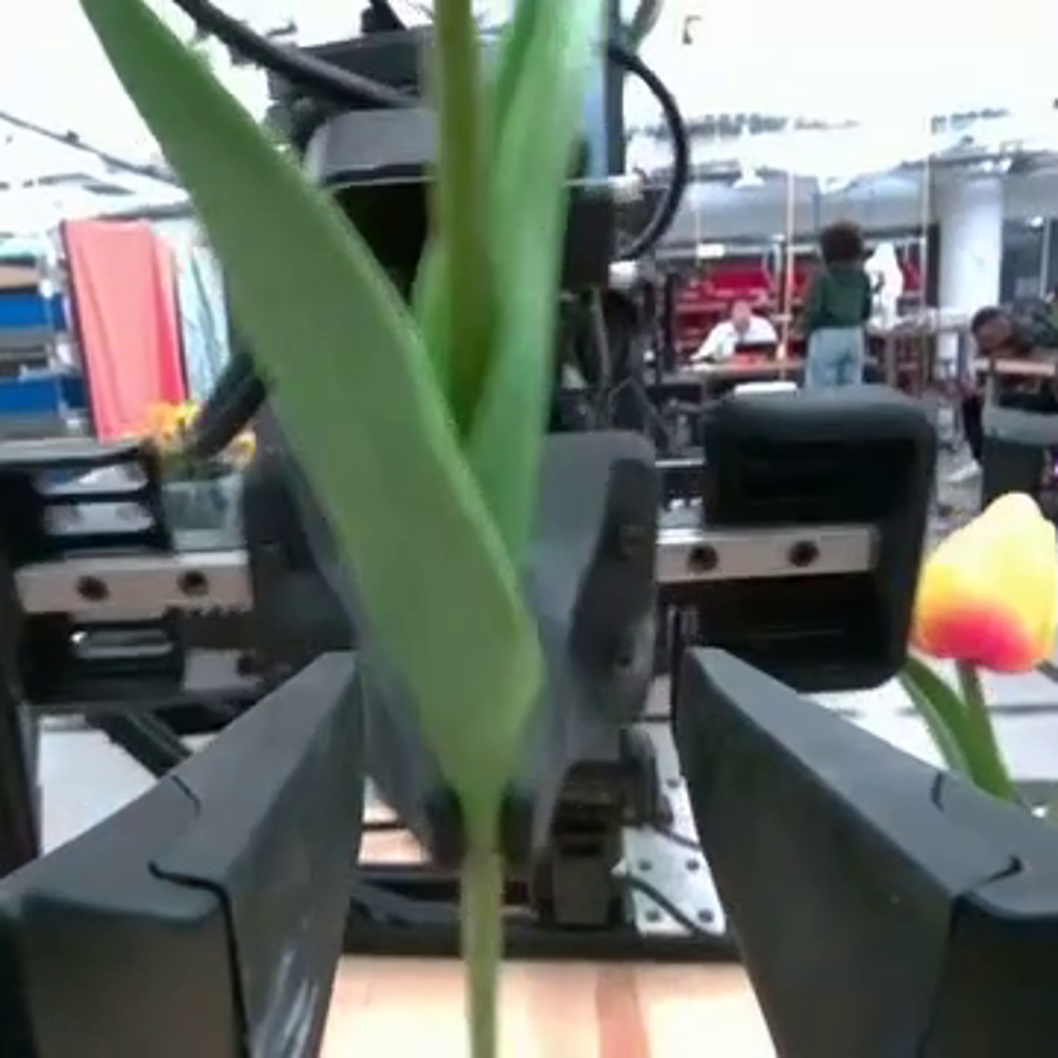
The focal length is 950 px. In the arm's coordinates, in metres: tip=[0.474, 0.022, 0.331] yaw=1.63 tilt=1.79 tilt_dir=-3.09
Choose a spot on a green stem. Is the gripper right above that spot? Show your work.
Green stem: pixel (483, 871)
Where the gripper would land: (527, 741)
Offset right in the image ≈ -0.006 m
Offset up in the image ≈ 0.007 m (measured in the arm's xy plane; from this camera angle, the point appears below the landing spot)
Image right, in the arm's axes = (cos(yaw), sin(yaw)) = (cos(1.63), sin(1.63)) = (-0.059, 0.998)
Image up, in the arm's axes = (-sin(yaw), cos(yaw)) = (-0.998, -0.059)
Move = offset right * image right + offset up * image up = -0.006 * (-0.059, 0.998) + 0.007 * (-0.998, -0.059) = (-0.007, -0.006) m
Target = tip + move = (0.474, 0.022) + (-0.007, -0.006) = (0.467, 0.016) m
Distance to move = sqrt((-0.007)^2 + (-0.006)^2) = 0.009 m
Lined up (within 0.02 m)? 0.009 < 0.02, so yes
